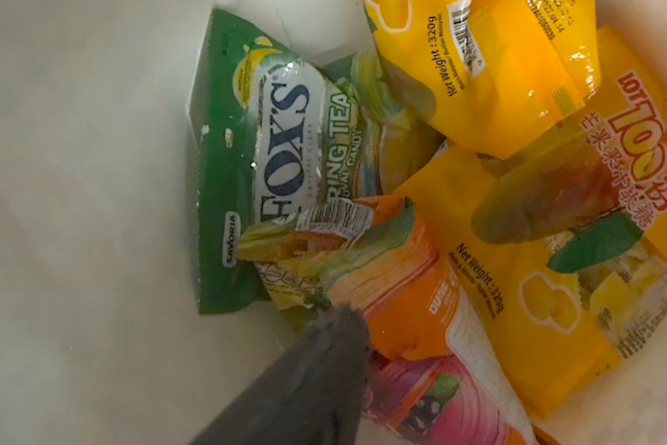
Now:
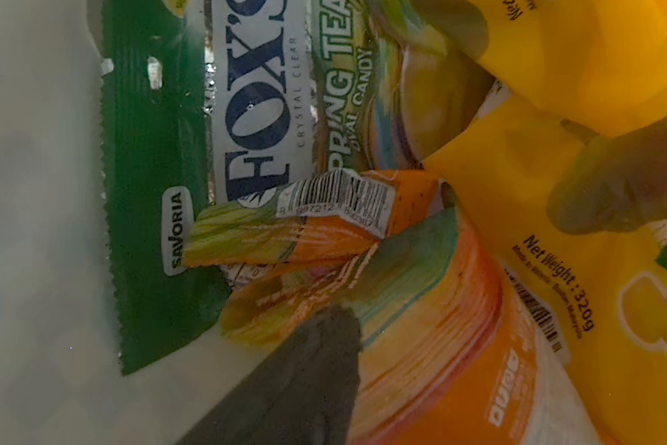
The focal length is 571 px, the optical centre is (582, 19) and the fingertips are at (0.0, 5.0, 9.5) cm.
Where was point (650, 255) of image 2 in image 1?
[542, 261]
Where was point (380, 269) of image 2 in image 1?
[365, 241]
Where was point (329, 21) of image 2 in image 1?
[335, 111]
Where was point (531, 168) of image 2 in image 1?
[461, 195]
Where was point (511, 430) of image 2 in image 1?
[442, 319]
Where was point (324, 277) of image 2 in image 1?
[329, 248]
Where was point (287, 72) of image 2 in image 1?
[303, 147]
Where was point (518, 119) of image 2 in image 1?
[453, 162]
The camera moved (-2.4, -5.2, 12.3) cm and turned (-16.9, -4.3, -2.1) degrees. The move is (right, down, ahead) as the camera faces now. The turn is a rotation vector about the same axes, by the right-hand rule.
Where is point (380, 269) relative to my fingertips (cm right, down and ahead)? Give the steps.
Match in image 1: (365, 241)
Lens distortion: small
Corrected for the turn = (365, 241) rotated by (16.9, 4.3, 2.1) degrees = (421, 53)
Parallax in y = 53 - 269 = -216 px
Pixels from centre = 53 - 19 = 34 px
Depth = (focal length * move down - pixels from centre * move ahead) / parallax = (571 * (-5.2) - 34 * 12.3) / (-216) = (-2969.2 - 418.2) / (-216) = -3387.4 / (-216) = 15.7 cm
Right of the camera ~ -5.6 cm
Down from the camera ~ 6.5 cm
From the fingertips = (right, down, depth) - fingertips = (-5.6, 6.5, 15.7) - (0.0, 5.0, 9.5) = (-5.6, 1.5, 6.2) cm
Would the fingertips close on that exact spot? no
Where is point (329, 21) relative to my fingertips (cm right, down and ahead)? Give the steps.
Match in image 1: (335, 111)
Lens distortion: small, but non-square pixels can throw off triangulation
Estimated depth ~ 19.7 cm
Right of the camera = (x - centre x) * depth / focal length = (329 - 582) * 19.7 / 571 = -8.7 cm
Down from the camera = (y - centre y) * depth / focal length = (21 - 19) * 19.7 / 571 = 0.1 cm
From the fingertips = (right, down, depth) - fingertips = (-8.7, 0.1, 19.7) - (0.0, 5.0, 9.5) = (-8.7, -4.9, 10.2) cm
Would the fingertips close on that exact spot? no
